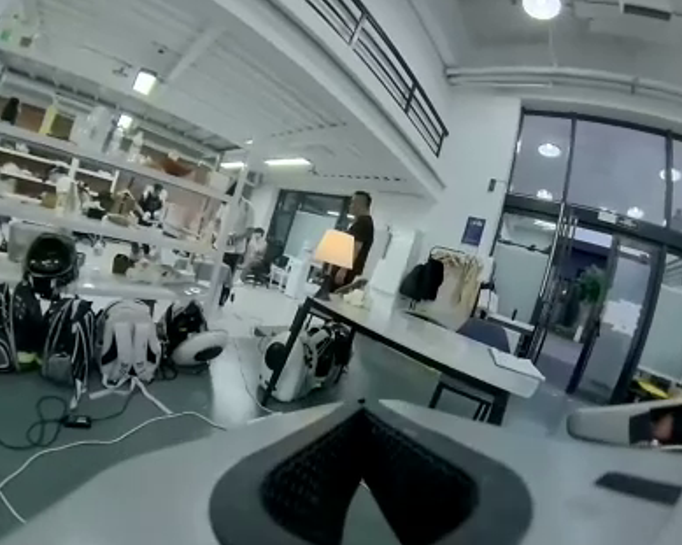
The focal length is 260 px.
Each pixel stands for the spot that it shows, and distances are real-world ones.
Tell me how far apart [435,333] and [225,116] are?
434.4 cm

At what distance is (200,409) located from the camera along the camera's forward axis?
1.254 meters

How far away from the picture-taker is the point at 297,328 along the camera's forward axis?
1426mm

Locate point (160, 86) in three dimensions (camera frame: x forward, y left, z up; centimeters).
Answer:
(268.4, 238.4, 241.1)

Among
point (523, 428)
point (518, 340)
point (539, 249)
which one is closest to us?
point (523, 428)

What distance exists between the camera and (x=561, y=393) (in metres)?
2.754

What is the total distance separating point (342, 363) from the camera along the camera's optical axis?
6.389ft

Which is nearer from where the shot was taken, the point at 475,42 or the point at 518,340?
the point at 518,340

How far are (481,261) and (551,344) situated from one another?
5.298ft

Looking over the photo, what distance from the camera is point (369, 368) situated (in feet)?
7.954

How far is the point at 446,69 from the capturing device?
12.662 feet

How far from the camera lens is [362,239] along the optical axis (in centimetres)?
264.0

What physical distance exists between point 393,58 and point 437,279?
10.615 ft

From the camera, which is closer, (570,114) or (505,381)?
(505,381)

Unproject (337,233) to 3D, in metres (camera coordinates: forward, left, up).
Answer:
(1.327, 0.018, 0.196)

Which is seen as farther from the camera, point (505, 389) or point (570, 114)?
point (570, 114)

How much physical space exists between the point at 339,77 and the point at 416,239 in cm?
274.4

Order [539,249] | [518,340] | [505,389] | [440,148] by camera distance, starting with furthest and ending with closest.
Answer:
[440,148] > [539,249] > [518,340] > [505,389]

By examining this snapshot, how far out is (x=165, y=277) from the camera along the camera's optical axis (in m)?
1.910

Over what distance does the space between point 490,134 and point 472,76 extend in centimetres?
110.6

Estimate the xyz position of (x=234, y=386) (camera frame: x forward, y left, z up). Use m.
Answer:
(1.571, 0.691, -0.729)

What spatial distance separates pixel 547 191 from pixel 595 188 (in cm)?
76.0

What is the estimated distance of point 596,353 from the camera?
8.923 feet
